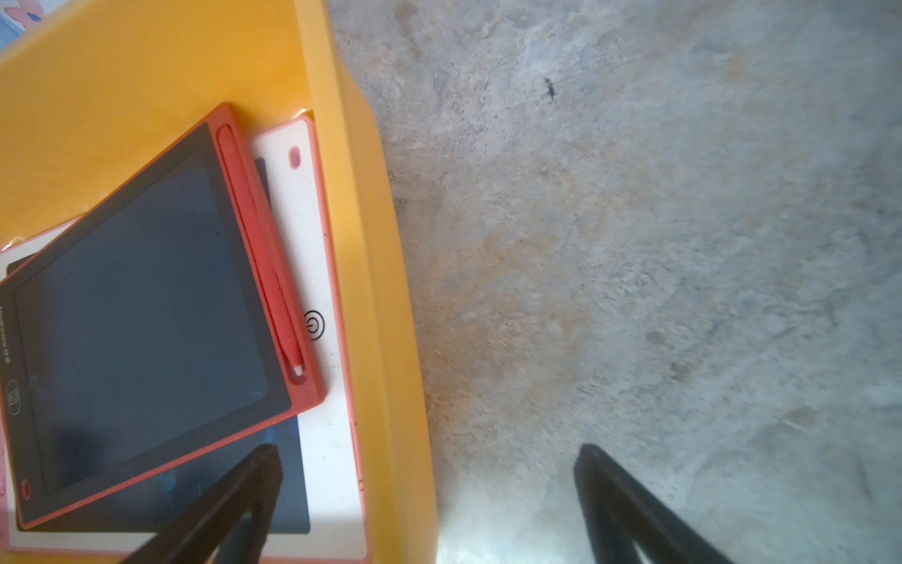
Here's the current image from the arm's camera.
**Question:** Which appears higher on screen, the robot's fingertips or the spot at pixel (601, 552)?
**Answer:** the robot's fingertips

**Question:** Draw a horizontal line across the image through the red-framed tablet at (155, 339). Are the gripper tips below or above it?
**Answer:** below

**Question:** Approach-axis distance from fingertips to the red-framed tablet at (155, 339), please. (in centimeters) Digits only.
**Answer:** 6.7

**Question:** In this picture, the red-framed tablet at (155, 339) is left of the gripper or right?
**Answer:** left

